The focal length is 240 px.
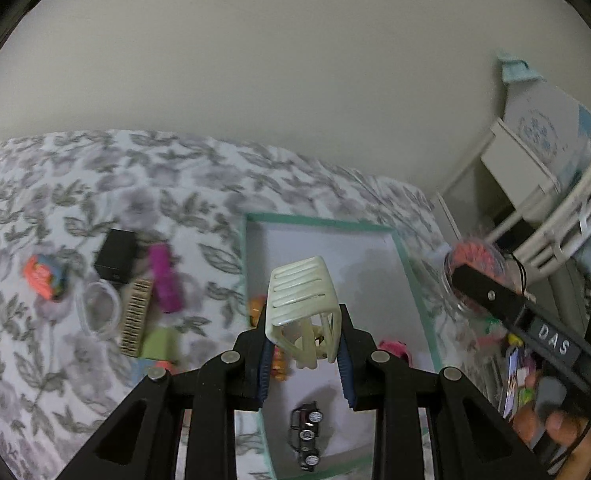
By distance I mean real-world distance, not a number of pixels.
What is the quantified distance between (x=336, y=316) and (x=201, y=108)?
1.351ft

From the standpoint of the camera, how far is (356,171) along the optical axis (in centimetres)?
46.6

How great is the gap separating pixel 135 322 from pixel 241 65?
0.38 m

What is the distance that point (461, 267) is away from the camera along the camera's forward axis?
0.448ft

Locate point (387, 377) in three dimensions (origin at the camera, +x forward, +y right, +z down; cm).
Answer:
(6.3, 2.9, 4.3)

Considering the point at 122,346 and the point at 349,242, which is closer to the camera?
the point at 122,346

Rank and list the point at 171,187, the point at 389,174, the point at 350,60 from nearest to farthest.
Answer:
the point at 171,187 → the point at 350,60 → the point at 389,174

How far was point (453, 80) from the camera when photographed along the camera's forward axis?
0.33 metres

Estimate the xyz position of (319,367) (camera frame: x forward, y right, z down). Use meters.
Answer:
(0.226, 0.024, 0.131)

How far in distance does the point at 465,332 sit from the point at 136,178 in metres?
0.58

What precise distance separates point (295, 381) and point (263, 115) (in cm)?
40.1

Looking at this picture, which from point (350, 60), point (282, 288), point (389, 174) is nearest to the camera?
point (282, 288)

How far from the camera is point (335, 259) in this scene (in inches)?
12.39

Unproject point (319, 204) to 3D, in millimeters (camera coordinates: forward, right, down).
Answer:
(370, 36, -55)

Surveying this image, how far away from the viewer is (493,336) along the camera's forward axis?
347 mm

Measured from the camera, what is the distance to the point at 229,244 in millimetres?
281

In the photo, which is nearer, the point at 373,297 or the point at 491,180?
the point at 373,297

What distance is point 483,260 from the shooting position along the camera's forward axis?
15.3 cm

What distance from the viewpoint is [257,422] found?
17.8cm

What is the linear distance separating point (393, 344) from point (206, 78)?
474mm

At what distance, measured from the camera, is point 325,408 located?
20.1 cm

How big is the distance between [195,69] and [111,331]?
388 mm

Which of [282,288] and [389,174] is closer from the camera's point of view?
[282,288]
